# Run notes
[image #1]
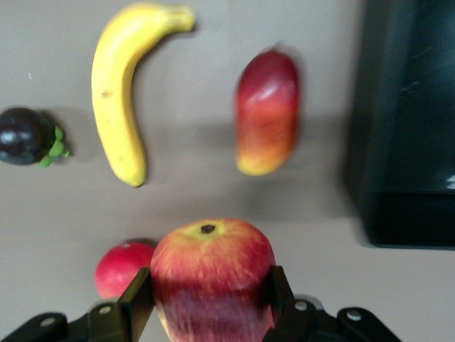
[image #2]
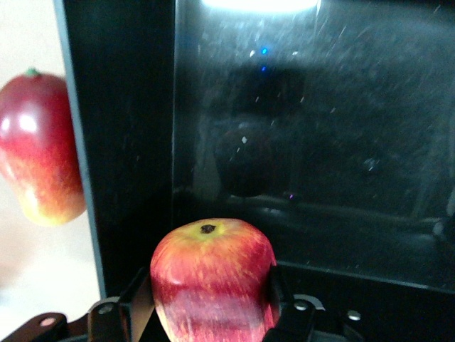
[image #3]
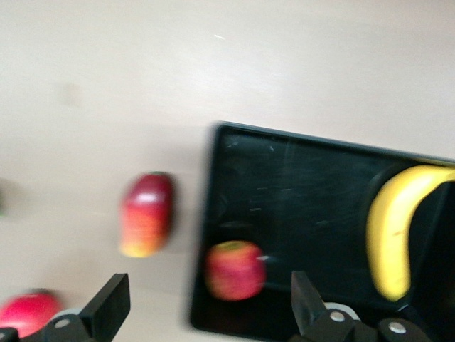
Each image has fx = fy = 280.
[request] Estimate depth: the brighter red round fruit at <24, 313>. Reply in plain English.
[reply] Approximately 38.5 centimetres.
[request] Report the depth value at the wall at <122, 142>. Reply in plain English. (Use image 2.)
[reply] Somewhere near 14.4 centimetres.
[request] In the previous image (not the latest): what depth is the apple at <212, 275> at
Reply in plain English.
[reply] I'd estimate 12.8 centimetres.
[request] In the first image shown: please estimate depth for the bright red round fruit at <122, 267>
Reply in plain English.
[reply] Approximately 31.4 centimetres.
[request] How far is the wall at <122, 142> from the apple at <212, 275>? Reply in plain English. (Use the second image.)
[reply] About 8.2 centimetres, straight-line.
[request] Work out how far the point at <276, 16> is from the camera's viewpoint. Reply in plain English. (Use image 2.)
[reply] I'd estimate 16.8 centimetres.
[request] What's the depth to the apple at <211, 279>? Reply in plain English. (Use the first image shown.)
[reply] About 12.9 centimetres.
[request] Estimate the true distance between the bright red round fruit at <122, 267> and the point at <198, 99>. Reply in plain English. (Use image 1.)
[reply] My estimate is 20.9 centimetres.
